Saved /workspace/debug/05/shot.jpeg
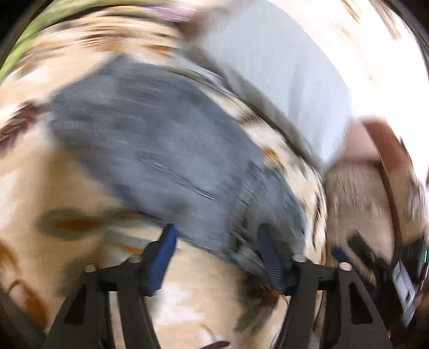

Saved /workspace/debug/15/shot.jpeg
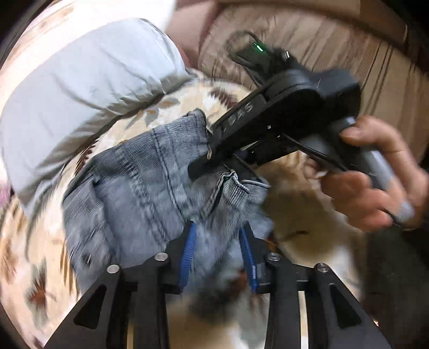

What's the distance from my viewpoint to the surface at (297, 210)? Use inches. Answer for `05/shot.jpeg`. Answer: approximately 9.2 inches
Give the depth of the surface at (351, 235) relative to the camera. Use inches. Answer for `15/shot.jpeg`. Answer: approximately 5.6 inches
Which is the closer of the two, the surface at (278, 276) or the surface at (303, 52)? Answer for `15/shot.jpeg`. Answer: the surface at (278, 276)
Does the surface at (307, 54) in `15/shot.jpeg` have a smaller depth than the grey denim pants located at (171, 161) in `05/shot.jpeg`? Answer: no
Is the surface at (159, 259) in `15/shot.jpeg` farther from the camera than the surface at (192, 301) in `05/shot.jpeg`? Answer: no
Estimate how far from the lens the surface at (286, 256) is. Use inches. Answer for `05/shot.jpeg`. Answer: approximately 2.9 inches
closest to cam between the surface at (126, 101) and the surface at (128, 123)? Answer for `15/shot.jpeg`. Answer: the surface at (126, 101)
